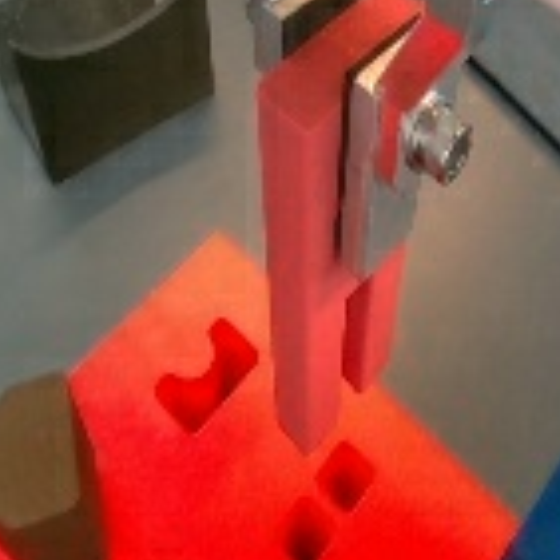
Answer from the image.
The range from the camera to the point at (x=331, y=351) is 16.3 cm.
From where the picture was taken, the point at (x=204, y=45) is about 41.7 cm away.
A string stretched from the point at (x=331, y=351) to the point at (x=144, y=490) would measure 11.6 cm.
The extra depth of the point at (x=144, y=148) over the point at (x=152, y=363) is 14.1 cm.
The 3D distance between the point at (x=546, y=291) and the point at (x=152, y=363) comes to 22.6 cm.
